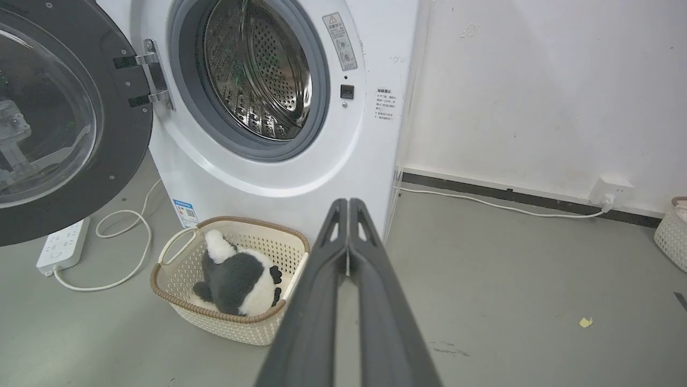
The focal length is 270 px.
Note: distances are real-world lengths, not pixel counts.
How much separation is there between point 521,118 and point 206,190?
3.145 feet

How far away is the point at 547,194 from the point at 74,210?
1.328 m

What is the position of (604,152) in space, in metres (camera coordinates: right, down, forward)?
(0.833, -0.122, 0.806)

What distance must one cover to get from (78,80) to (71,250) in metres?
0.608

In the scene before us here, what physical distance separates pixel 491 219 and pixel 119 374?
1.084 meters

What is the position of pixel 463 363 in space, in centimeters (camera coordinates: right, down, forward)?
(25.5, 36.1, 54.0)

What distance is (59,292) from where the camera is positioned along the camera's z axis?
2.130 feet

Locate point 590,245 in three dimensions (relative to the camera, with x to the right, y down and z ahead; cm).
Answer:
(78.5, 17.3, 80.6)

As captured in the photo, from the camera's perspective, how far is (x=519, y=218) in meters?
0.918

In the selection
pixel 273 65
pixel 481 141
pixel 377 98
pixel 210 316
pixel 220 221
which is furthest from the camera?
pixel 481 141

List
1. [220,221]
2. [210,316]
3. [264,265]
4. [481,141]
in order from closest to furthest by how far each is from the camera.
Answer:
1. [210,316]
2. [264,265]
3. [220,221]
4. [481,141]

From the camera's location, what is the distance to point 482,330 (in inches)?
23.47

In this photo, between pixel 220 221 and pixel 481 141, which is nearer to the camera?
pixel 220 221

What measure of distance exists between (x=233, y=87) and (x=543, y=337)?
950 millimetres

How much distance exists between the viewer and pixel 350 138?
476 millimetres

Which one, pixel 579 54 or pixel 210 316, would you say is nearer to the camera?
pixel 210 316

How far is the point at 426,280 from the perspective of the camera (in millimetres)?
707

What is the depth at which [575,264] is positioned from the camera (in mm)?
747

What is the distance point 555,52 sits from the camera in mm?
716

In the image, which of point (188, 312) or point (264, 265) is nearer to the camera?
point (188, 312)

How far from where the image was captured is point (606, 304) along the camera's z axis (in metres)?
0.640

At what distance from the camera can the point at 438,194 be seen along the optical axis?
1034mm

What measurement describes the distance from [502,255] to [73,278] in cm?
121.6
